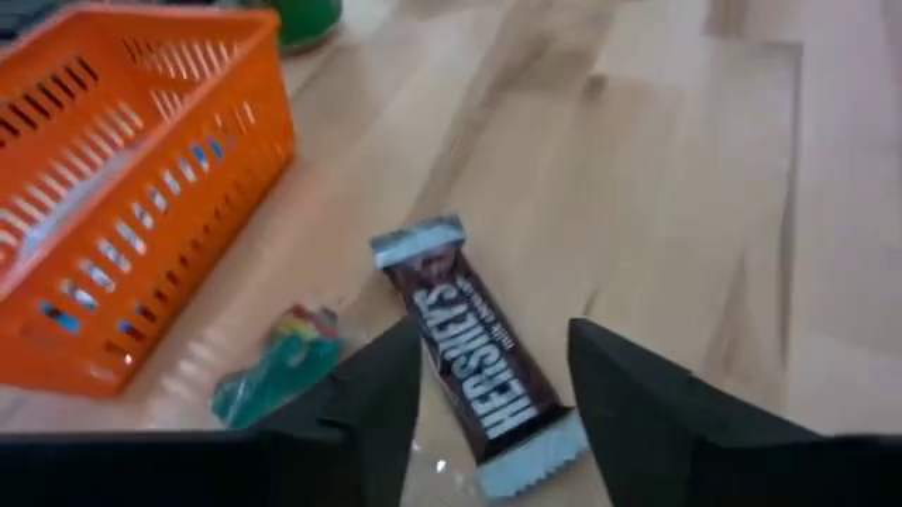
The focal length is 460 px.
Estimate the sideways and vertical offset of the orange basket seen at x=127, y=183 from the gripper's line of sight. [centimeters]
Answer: 10.4 left, 3.1 up
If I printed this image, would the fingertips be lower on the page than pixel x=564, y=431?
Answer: no
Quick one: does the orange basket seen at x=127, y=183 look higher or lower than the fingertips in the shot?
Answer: higher
